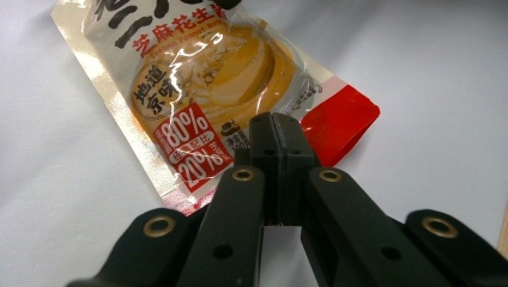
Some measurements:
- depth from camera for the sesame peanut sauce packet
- around 10cm
